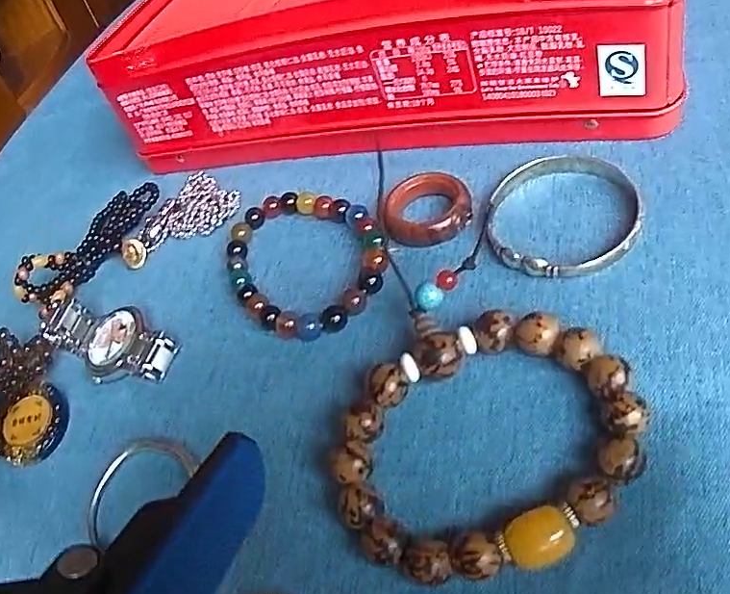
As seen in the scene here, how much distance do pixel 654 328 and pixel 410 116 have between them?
11.6 centimetres

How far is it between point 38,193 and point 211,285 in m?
0.20

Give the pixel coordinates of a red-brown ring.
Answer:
(426, 209)

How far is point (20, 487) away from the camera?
0.19 metres

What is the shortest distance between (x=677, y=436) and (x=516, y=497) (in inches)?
1.64

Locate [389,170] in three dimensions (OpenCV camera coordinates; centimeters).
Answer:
(0.8, -4.7, 21.7)

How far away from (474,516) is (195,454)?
0.09m

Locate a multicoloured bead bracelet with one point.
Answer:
(304, 262)

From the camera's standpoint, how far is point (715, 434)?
120 millimetres

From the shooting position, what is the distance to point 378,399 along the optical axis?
151 millimetres

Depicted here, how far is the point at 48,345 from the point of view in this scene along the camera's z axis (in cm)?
22.2

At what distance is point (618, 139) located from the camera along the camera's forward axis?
187 mm

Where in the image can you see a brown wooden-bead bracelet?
[496,445]

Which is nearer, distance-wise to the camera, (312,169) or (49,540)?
(49,540)

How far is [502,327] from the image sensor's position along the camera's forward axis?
149mm

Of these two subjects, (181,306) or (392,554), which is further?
(181,306)

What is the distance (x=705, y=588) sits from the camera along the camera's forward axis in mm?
101

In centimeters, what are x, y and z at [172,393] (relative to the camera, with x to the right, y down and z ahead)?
(-6.6, 3.2, 19.0)

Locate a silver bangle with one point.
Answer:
(568,214)

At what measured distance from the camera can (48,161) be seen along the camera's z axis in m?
0.35

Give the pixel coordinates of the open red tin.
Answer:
(410, 31)
